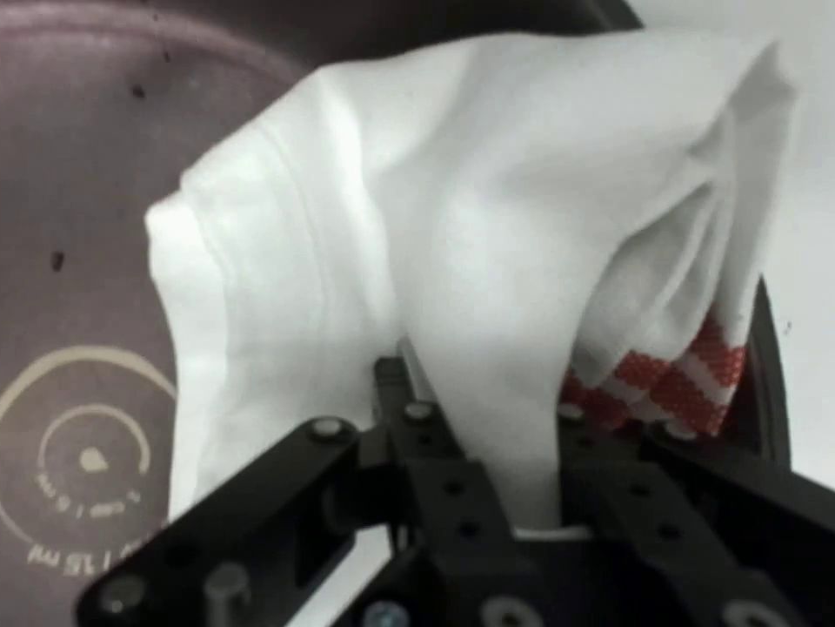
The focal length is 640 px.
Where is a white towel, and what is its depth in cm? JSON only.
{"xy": [491, 197], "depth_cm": 13.2}
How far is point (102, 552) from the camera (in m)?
0.181
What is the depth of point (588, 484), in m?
0.099
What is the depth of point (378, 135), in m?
0.151
